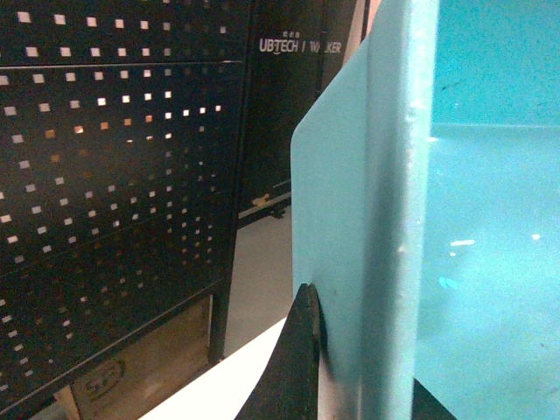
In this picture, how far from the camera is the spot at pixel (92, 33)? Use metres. ~0.445 m
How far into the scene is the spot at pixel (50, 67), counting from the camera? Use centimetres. ~42.4 cm
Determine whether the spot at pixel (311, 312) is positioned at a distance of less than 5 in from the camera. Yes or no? Yes
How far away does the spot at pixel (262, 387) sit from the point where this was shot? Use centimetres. ~6.6 cm
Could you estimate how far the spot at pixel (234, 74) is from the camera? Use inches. ~25.7 in
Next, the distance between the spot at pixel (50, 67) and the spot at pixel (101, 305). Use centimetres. ~41.4 cm
